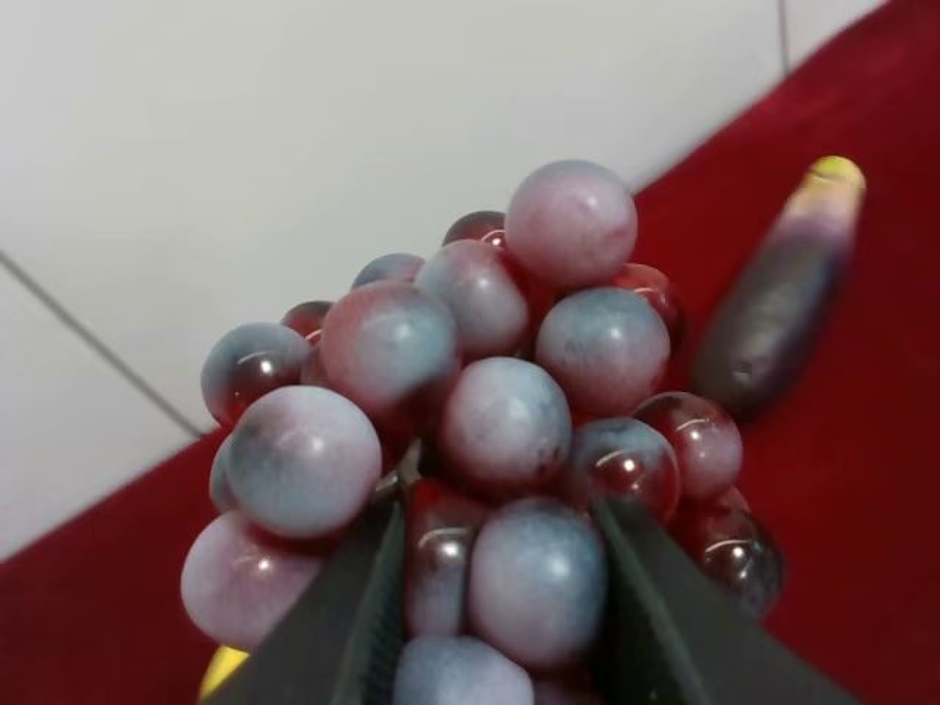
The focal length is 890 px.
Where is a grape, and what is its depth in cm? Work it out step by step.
Position in the image: (500, 426)
Opposite edges: (492, 496), (522, 361)
Size in pixels = sqrt((522 - 492)^2 + (496 - 361)^2) = 138 px
Real size ≈ 1.7 cm
Distance = focal length * real size / size in pixels = 890 * 1.7 / 138 = 11.0 cm
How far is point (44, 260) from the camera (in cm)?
39.9
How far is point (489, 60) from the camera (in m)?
0.441
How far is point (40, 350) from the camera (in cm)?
42.6
